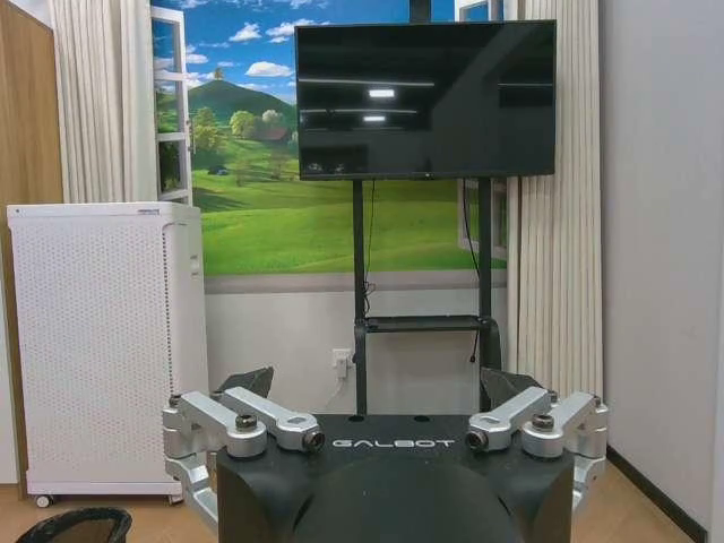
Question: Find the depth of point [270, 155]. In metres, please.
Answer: about 1.94 meters

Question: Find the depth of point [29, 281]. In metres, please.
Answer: about 1.48 meters

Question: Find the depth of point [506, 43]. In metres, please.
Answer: about 1.61 meters

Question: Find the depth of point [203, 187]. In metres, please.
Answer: about 1.96 meters

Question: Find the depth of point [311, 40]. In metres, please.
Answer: about 1.61 meters

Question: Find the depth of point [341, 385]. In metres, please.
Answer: about 2.01 meters

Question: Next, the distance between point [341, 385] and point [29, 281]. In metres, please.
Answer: about 1.25 meters

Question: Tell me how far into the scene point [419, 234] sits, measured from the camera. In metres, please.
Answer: about 1.93 meters

